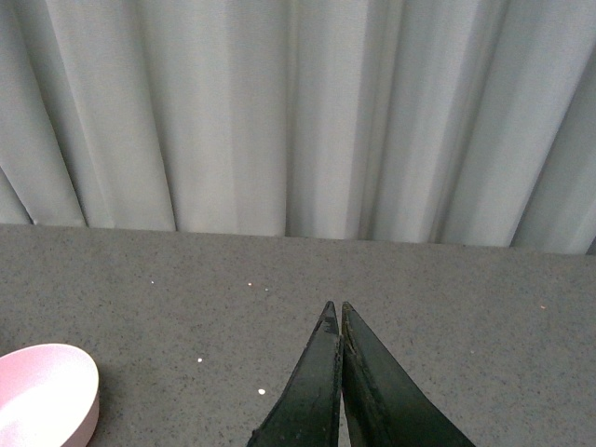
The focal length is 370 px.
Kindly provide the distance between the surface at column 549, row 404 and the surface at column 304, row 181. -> ~396 mm
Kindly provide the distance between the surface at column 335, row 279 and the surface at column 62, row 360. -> ~318 mm
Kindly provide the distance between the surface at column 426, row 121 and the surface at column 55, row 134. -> ~518 mm
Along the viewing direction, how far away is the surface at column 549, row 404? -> ~356 mm
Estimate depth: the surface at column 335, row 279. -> ~503 mm
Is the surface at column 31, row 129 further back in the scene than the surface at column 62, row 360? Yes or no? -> Yes
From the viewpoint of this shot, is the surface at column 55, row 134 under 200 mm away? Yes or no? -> No
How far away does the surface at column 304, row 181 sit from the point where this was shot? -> ~562 mm
